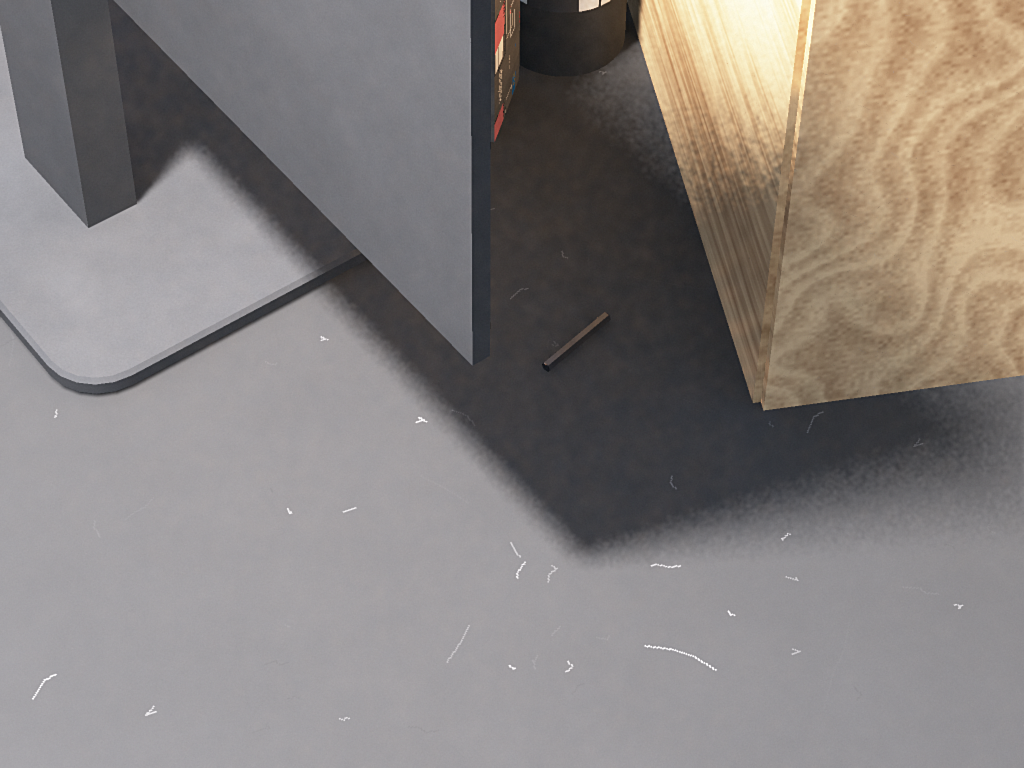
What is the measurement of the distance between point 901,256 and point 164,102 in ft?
1.192

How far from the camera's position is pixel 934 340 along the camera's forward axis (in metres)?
1.087

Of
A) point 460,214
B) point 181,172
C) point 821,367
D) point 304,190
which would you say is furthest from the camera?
point 181,172

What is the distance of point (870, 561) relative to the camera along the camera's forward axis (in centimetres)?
105.2

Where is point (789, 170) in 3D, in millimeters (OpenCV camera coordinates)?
(106, -82, 1001)

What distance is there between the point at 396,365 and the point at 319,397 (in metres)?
0.037

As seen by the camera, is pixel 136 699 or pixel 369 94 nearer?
pixel 369 94

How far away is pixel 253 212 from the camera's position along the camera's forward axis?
3.809 feet

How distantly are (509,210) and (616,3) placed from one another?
117mm

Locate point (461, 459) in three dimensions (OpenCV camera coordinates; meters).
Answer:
(-0.021, 0.031, 1.084)

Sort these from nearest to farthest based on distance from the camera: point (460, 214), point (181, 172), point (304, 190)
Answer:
point (460, 214) → point (304, 190) → point (181, 172)

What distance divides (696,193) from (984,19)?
23.6 cm

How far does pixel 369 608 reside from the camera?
1.035m

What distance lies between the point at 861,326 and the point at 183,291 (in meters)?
0.291

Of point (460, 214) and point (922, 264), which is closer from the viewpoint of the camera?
point (460, 214)

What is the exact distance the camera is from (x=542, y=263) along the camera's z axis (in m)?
1.156

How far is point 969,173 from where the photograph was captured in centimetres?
101.3

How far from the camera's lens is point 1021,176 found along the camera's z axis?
3.346ft

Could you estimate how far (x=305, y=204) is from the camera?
1164 mm

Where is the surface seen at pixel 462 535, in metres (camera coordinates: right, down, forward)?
(-0.020, 0.061, 1.059)

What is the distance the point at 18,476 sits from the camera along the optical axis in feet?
3.531

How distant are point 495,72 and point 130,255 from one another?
0.597ft

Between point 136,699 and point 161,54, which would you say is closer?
point 136,699
